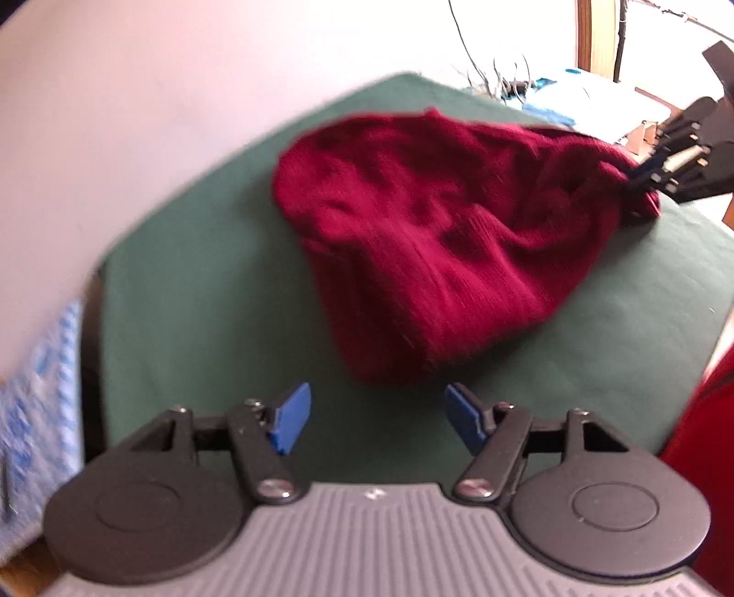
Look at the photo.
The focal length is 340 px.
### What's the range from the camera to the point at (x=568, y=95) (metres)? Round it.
Along the camera's viewing axis, the point at (x=568, y=95) is 0.74 metres out.

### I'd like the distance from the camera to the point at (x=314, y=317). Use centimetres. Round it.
The point at (x=314, y=317) is at a depth of 34 centimetres.

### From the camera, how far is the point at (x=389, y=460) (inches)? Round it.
From where the picture was taken, the point at (x=389, y=460) is about 10 inches away.

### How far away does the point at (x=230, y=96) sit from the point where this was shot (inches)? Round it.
From the lens, the point at (x=230, y=96) is about 20 inches away.

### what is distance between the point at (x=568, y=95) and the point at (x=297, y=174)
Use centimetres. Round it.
From the point at (x=568, y=95) to the point at (x=297, y=174) it is 83 centimetres.

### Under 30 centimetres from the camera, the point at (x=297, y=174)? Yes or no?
no

